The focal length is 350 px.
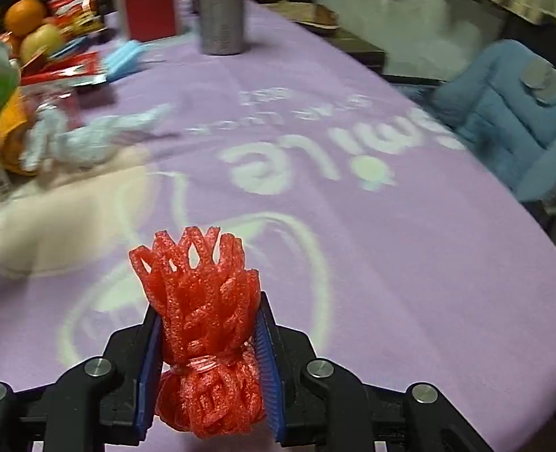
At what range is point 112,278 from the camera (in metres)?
0.19

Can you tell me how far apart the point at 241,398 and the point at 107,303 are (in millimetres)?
122

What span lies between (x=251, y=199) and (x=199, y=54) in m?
0.32

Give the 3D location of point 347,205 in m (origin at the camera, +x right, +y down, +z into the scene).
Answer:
(0.050, -0.014, 0.250)

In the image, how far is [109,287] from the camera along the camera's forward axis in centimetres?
18.8

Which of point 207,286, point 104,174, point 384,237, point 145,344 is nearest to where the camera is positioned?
point 145,344

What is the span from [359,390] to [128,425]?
0.168 ft

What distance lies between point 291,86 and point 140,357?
1.181ft

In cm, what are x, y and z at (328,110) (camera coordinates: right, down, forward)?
(5.4, -11.7, 34.4)

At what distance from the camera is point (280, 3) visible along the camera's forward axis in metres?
1.33

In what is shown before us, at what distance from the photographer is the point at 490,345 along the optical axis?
6.84 inches

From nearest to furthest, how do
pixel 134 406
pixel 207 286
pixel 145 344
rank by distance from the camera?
pixel 134 406, pixel 145 344, pixel 207 286

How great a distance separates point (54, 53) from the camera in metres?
0.43

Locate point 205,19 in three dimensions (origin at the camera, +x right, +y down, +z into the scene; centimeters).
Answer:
(-8.9, -28.7, 41.8)

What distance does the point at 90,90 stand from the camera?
36.6cm

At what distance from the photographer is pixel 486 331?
0.18 m

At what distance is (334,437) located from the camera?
0.06m

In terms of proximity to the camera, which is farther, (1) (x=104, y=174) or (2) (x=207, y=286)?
(1) (x=104, y=174)

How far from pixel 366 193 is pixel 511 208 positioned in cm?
13.8

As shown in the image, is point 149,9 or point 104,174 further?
point 149,9

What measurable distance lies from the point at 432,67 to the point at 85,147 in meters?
1.24

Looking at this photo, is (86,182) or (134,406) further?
(86,182)

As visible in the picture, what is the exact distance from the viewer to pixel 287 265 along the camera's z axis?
21.1cm
